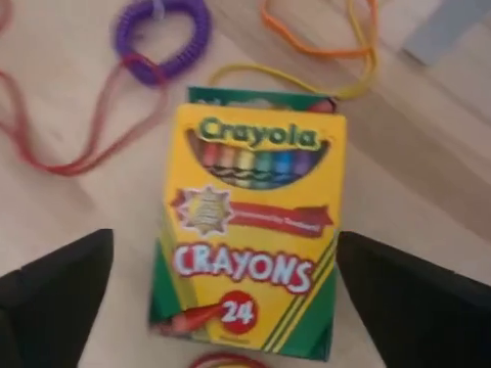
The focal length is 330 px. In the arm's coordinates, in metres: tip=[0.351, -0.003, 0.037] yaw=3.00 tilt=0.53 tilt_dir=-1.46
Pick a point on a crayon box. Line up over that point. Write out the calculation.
Crayon box: at (254, 235)
Where the gripper would land: (235, 242)
Gap right in the picture ≈ 0.008 m
Gap up in the picture ≈ 0.003 m
Picture right, in the arm's axes = (cos(yaw), sin(yaw)) = (cos(3.00), sin(3.00)) = (-0.990, 0.141)
Picture up, in the arm's axes = (-sin(yaw), cos(yaw)) = (-0.141, -0.990)
Move = gap right × picture right + gap up × picture up = 0.008 × (-0.990, 0.141) + 0.003 × (-0.141, -0.990) = (-0.008, -0.002) m
Goal = tip + move = (0.351, -0.003) + (-0.008, -0.002) = (0.343, -0.005) m
Length of the move = √((-0.008)² + (-0.002)²) = 0.008 m
Already lined up (within 0.02 m)? 0.008 < 0.02, so yes
